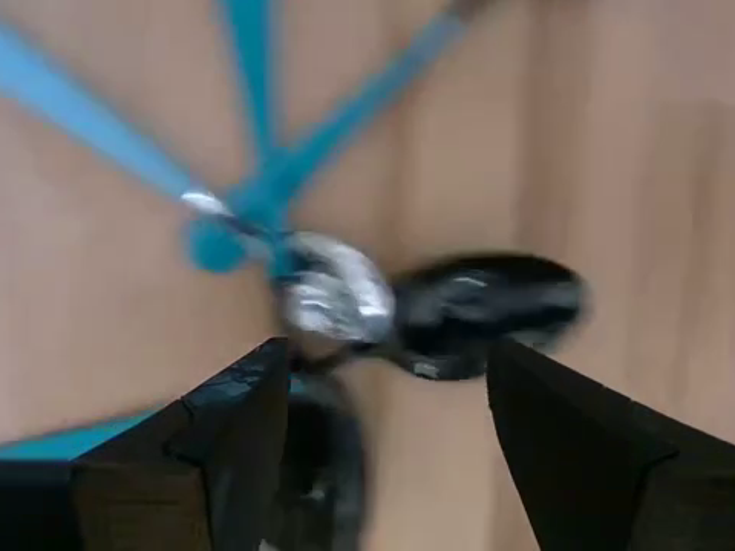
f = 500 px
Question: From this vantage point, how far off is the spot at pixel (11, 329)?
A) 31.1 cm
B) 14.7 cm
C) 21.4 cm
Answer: B)

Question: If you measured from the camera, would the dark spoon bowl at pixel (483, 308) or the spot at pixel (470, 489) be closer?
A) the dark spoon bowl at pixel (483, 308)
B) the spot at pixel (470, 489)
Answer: A)

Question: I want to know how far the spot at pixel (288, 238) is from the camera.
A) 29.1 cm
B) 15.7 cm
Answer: B)

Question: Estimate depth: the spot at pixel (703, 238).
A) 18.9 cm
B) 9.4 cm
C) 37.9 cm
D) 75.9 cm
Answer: A)

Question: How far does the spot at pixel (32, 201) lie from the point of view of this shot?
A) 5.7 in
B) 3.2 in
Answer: A)

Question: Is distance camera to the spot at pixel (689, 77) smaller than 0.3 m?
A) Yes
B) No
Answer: A)

